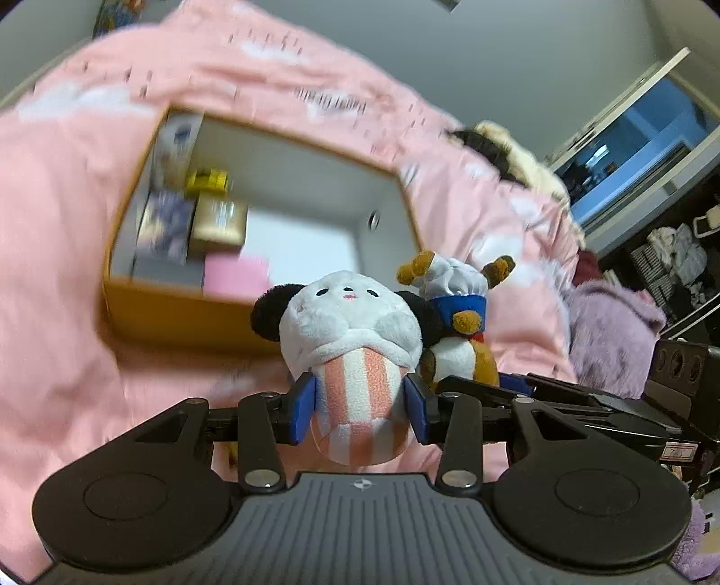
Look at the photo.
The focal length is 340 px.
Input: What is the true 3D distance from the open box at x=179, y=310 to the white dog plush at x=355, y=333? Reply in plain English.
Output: distance from the open box at x=179, y=310 to the white dog plush at x=355, y=333 is roughly 15 centimeters
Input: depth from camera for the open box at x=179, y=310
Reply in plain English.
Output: Relative to the camera, the open box at x=179, y=310 sits at a depth of 22 centimeters.
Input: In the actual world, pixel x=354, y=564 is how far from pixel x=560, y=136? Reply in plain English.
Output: The actual distance between pixel x=354, y=564 and pixel x=560, y=136 is close to 273 centimeters.
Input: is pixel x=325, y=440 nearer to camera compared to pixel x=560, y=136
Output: yes
